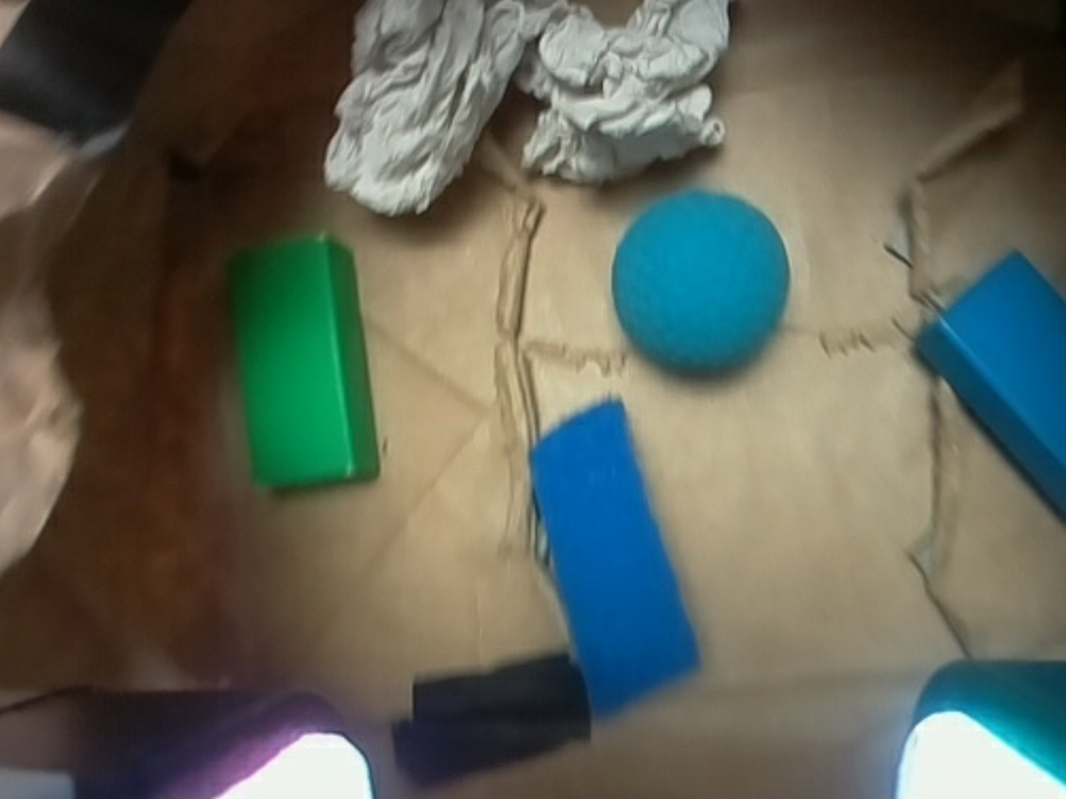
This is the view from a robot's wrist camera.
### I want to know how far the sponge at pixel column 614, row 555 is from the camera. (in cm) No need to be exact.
16cm

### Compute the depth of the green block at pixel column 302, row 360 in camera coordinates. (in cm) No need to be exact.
18cm

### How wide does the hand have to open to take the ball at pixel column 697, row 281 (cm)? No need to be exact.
4cm

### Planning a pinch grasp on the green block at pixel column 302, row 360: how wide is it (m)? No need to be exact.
0.03m

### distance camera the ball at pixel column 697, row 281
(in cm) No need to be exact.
15cm

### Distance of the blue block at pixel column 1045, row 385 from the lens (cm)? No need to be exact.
16cm

